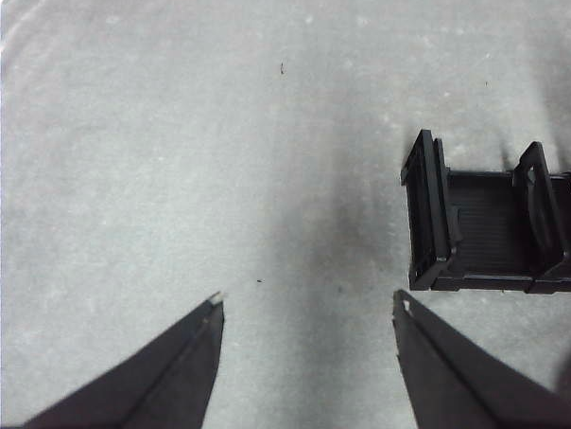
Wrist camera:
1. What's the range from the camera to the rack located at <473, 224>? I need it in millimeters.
Roughly 407 mm.
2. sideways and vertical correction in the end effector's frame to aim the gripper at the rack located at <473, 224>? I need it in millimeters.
Shift 153 mm to the right and 92 mm down.
